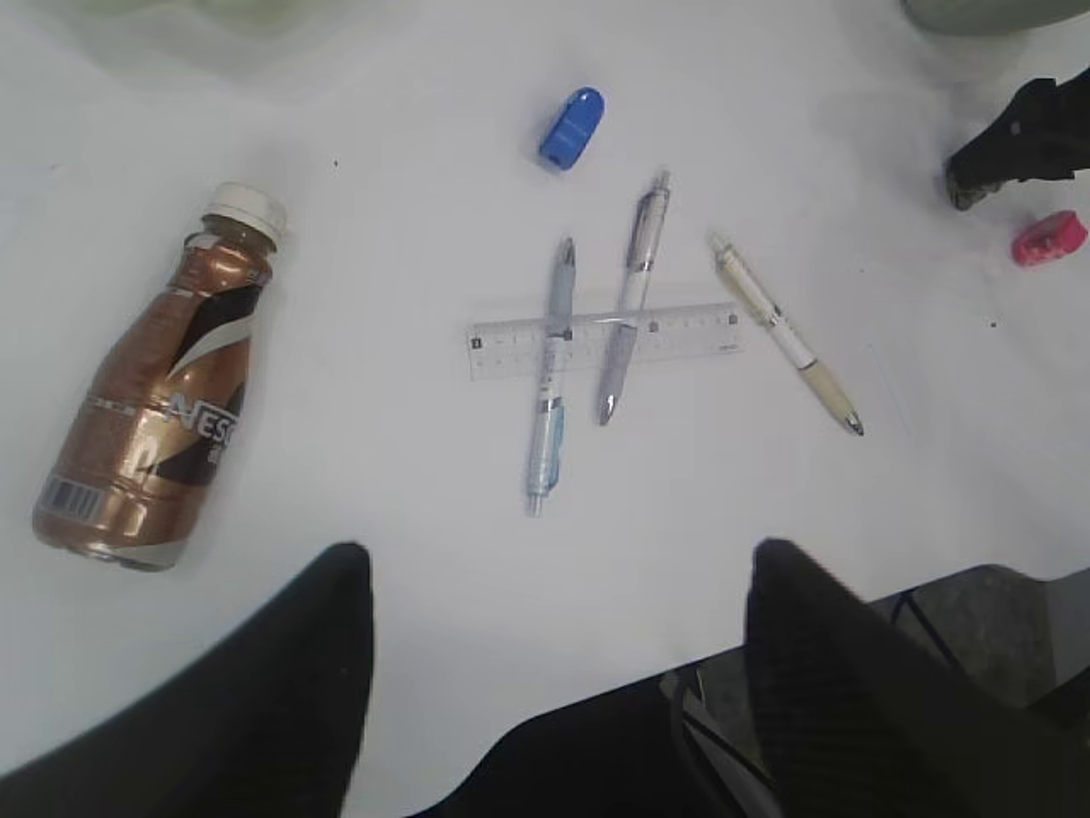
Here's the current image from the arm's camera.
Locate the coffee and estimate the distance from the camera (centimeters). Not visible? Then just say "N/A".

x=164, y=409, 32.9 cm

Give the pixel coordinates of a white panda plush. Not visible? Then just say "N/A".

N/A

